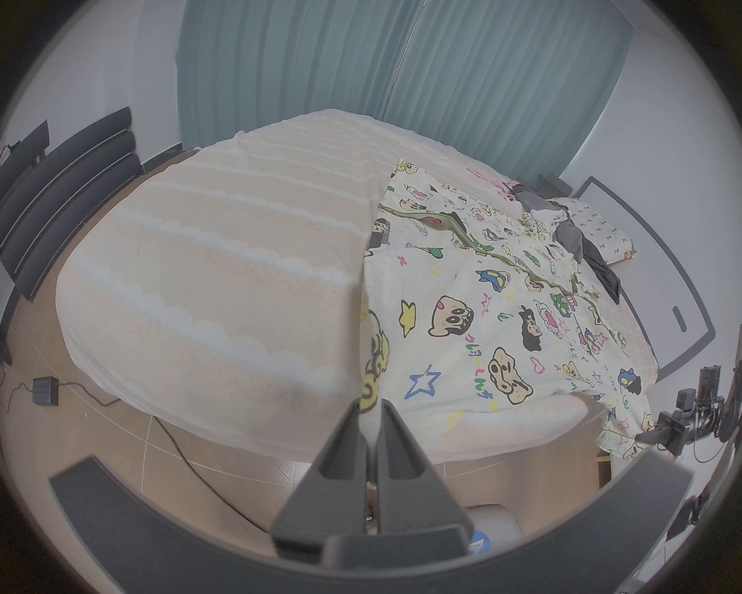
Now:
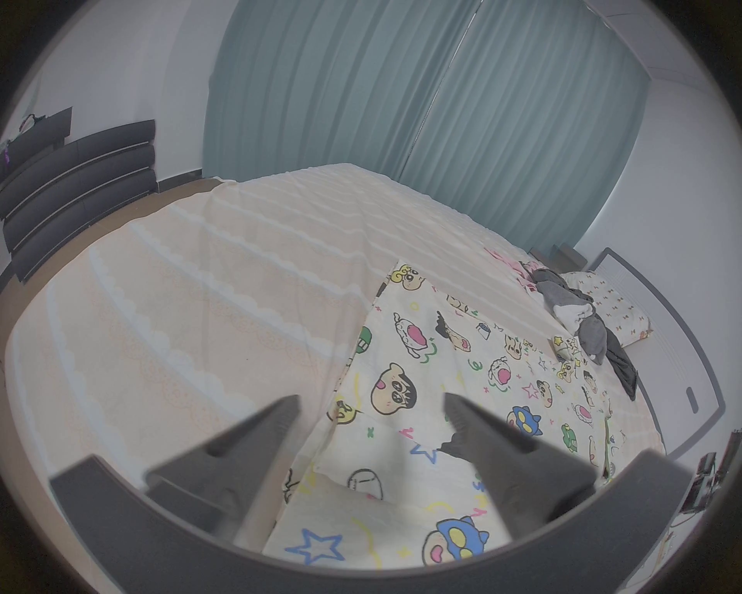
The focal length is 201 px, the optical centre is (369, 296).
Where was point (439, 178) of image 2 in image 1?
[420, 117]
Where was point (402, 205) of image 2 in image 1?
[390, 138]
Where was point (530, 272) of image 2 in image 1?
[510, 188]
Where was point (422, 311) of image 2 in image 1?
[421, 183]
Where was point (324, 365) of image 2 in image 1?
[367, 202]
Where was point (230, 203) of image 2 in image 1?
[256, 140]
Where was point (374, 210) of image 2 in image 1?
[369, 140]
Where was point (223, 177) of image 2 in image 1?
[204, 146]
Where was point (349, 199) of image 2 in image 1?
[346, 133]
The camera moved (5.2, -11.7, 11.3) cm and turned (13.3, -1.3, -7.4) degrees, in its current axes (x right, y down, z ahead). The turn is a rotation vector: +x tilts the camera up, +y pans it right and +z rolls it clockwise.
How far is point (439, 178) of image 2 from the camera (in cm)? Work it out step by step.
In image 1: (420, 117)
Lens distortion: too large to triangulate
Estimated depth ≈ 120.0 cm
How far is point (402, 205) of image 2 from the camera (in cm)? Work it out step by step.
In image 1: (390, 138)
Lens distortion: too large to triangulate
Estimated depth ≈ 64.6 cm
